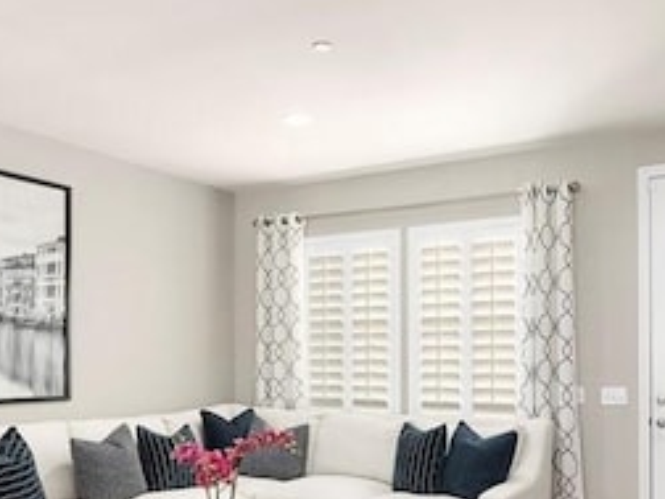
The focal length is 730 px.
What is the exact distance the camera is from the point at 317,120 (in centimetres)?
440

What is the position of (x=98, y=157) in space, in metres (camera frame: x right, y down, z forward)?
(-1.55, -0.58, 5.19)

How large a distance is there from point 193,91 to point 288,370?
2514 millimetres

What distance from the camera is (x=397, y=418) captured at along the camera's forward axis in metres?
4.90

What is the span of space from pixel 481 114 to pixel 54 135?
263cm

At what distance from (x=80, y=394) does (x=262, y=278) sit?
5.62 feet

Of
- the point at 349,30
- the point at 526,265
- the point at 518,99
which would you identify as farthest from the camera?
the point at 526,265

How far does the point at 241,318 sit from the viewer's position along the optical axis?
6176mm

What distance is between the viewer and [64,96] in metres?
4.10

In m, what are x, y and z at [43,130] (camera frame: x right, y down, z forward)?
(-1.73, -0.68, 4.71)

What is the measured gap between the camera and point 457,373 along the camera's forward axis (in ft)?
16.5

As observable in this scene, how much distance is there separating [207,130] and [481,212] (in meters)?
1.91

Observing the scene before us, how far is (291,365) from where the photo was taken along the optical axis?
572cm

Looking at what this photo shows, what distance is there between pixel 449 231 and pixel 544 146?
856mm

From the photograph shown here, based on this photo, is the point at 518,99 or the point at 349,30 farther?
the point at 518,99

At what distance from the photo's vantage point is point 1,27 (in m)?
3.29

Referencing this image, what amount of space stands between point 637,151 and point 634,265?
71 centimetres

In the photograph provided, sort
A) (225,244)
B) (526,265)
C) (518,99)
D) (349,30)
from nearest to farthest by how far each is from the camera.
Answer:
(349,30)
(518,99)
(526,265)
(225,244)

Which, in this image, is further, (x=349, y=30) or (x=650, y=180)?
(x=650, y=180)

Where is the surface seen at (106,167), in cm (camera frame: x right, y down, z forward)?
(-151, -52, 524)

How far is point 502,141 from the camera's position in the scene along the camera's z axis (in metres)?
4.83

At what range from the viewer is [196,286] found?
5865mm

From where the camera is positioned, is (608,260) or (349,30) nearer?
(349,30)
